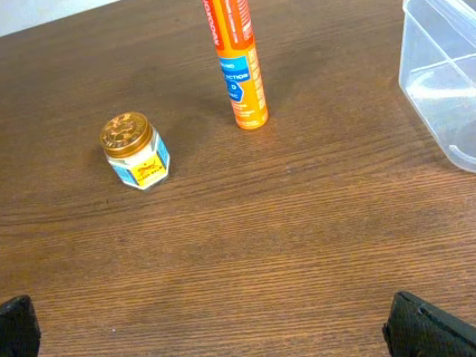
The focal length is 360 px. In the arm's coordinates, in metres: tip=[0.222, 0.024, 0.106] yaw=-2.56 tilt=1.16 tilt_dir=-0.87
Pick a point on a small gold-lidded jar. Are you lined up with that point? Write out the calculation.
Small gold-lidded jar: at (132, 142)
Going straight down, the gripper lands: below the picture
Error right in the picture ≈ -0.081 m
Error up in the picture ≈ 0.155 m
Picture right, in the arm's axes = (cos(yaw), sin(yaw)) = (cos(-2.56), sin(-2.56)) = (-0.836, -0.549)
Picture up, in the arm's axes = (-sin(yaw), cos(yaw)) = (0.549, -0.836)
Move = error right · picture right + error up · picture up = -0.081 · (-0.836, -0.549) + 0.155 · (0.549, -0.836) = (0.153, -0.085) m
New position = tip + move = (0.222, 0.024) + (0.153, -0.085) = (0.375, -0.061) m
Distance to move = √(0.153² + (-0.085)²) = 0.175 m
Lined up (within 0.02 m)? 0.175 ≥ 0.02, so no
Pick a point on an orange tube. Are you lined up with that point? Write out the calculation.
Orange tube: at (249, 86)
Going straight down, the gripper lands: below the picture
Error right in the picture ≈ 0.005 m
Error up in the picture ≈ 0.198 m
Picture right, in the arm's axes = (cos(yaw), sin(yaw)) = (cos(-2.56), sin(-2.56)) = (-0.836, -0.549)
Picture up, in the arm's axes = (-sin(yaw), cos(yaw)) = (0.549, -0.836)
Move = error right · picture right + error up · picture up = 0.005 · (-0.836, -0.549) + 0.198 · (0.549, -0.836) = (0.105, -0.168) m
New position = tip + move = (0.222, 0.024) + (0.105, -0.168) = (0.327, -0.144) m
Distance to move = √(0.105² + (-0.168)²) = 0.198 m
Lined up (within 0.02 m)? 0.198 ≥ 0.02, so no
